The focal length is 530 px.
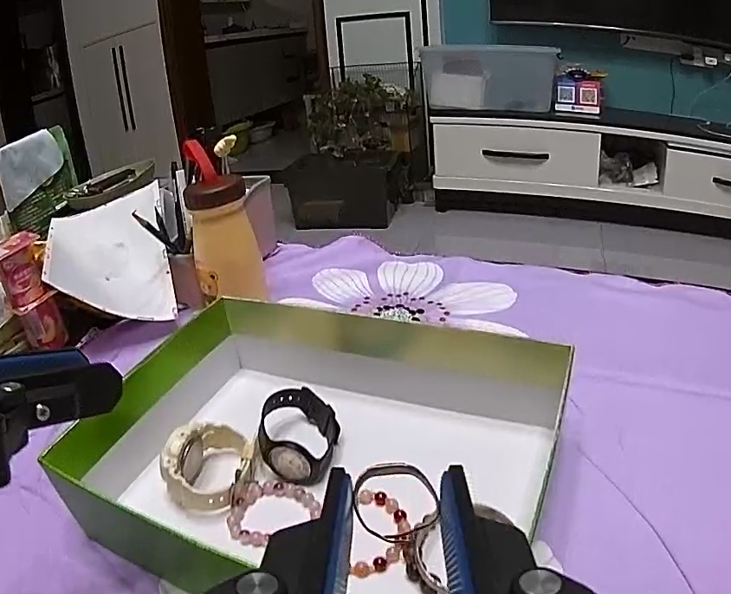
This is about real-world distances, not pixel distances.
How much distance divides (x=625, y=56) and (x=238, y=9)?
3.146m

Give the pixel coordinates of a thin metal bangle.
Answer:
(396,479)

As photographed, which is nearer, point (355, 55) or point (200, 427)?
point (200, 427)

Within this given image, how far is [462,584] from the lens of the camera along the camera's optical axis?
78mm

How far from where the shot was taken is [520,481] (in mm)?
310

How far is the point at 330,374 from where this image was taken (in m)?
0.409

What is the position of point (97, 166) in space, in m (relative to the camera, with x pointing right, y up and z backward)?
(-1.649, 0.831, -2.927)

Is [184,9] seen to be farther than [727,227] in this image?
Yes

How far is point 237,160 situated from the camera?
10.532 feet

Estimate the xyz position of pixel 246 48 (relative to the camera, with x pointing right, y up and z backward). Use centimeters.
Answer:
(-79.8, 164.6, -320.6)

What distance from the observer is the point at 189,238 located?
1.756 feet

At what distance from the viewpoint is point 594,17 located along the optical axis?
1.657 metres

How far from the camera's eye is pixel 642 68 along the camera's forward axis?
5.663 ft

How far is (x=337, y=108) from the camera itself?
201.1 centimetres

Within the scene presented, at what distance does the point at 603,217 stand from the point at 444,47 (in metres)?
0.830

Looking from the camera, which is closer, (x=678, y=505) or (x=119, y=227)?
(x=678, y=505)

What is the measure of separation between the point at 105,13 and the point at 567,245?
263.6 centimetres

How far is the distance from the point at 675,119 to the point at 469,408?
185.6cm
